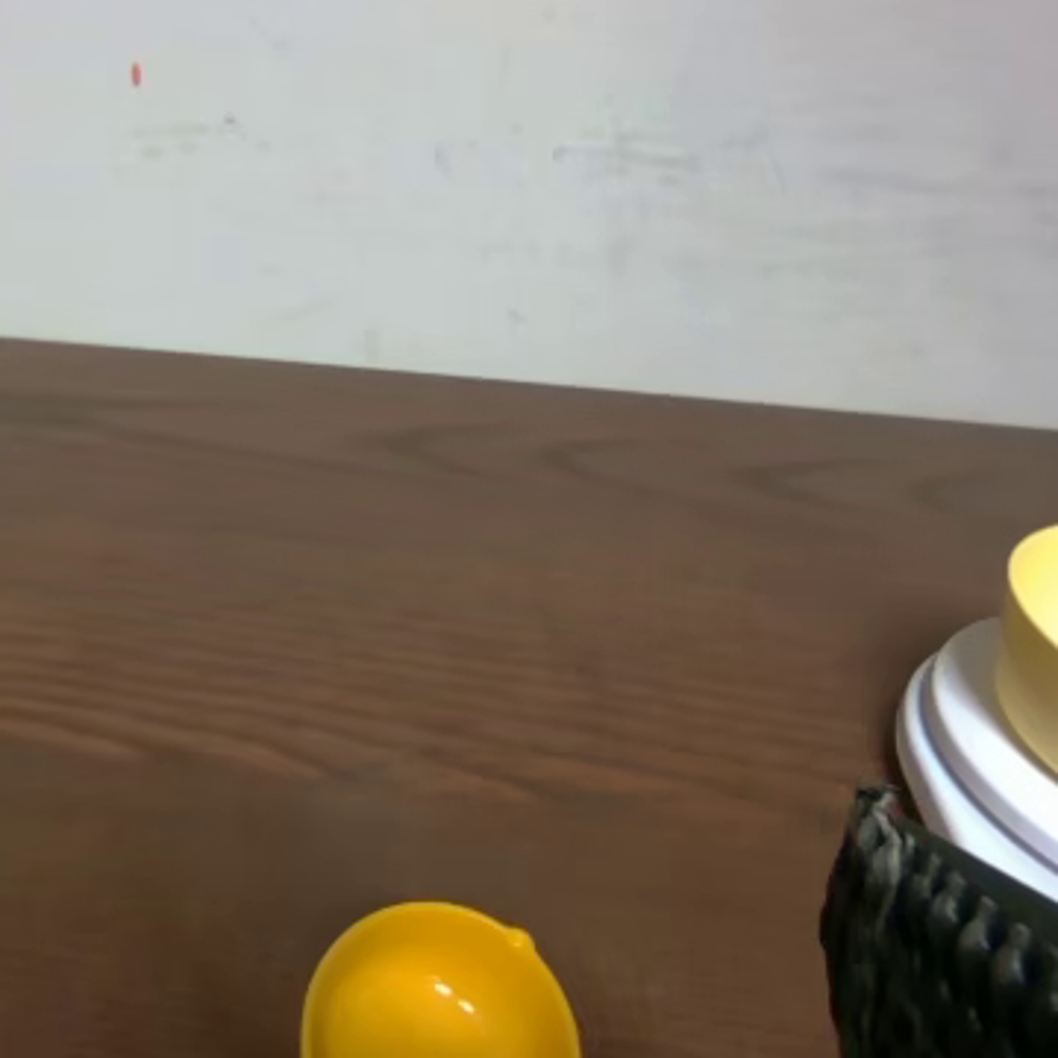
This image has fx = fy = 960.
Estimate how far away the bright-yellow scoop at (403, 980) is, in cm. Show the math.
Real size ≈ 5.9 cm
Opposite edges: (312, 980), (556, 980)
Size in pixels = 556 − 312 = 244 px
Depth = focal length × real size ÷ size in pixels = 960 × 5.9 ÷ 244 = 23.2 cm
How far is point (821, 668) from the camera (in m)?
0.387
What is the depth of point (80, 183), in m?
0.574
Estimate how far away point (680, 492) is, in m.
0.503
